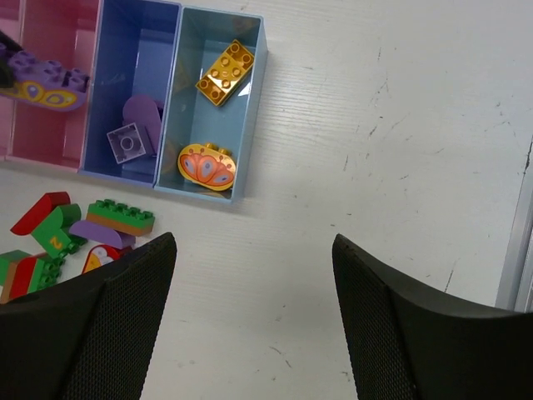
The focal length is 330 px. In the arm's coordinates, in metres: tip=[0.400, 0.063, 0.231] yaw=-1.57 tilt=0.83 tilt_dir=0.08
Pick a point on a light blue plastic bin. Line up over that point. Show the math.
Light blue plastic bin: at (193, 121)
Where the gripper would land: (278, 208)
Error right in the picture ≈ -0.095 m
Error up in the picture ≈ 0.097 m
Picture right, in the arm's axes = (cos(yaw), sin(yaw)) = (cos(-1.57), sin(-1.57)) = (0.001, -1.000)
Picture up, in the arm's axes = (-sin(yaw), cos(yaw)) = (1.000, 0.001)
Move = error right * picture right + error up * picture up = -0.095 * (0.001, -1.000) + 0.097 * (1.000, 0.001) = (0.097, 0.095) m
New position = tip + move = (0.400, 0.063) + (0.097, 0.095) = (0.497, 0.158) m
Distance to move = sqrt(0.097^2 + 0.095^2) = 0.136 m
Lined up to begin with (within 0.02 m)? 0.136 >= 0.02, so no
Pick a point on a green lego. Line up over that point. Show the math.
Green lego: at (51, 233)
Where the gripper would land: (278, 208)
Error right in the picture ≈ -0.252 m
Error up in the picture ≈ -0.029 m
Picture right, in the arm's axes = (cos(yaw), sin(yaw)) = (cos(-1.57), sin(-1.57)) = (0.001, -1.000)
Picture up, in the arm's axes = (-sin(yaw), cos(yaw)) = (1.000, 0.001)
Move = error right * picture right + error up * picture up = -0.252 * (0.001, -1.000) + (-0.029) * (1.000, 0.001) = (-0.029, 0.252) m
New position = tip + move = (0.400, 0.063) + (-0.029, 0.252) = (0.371, 0.315) m
Distance to move = sqrt((-0.029)^2 + 0.252^2) = 0.254 m
Lined up to begin with (within 0.02 m)? 0.254 >= 0.02, so no
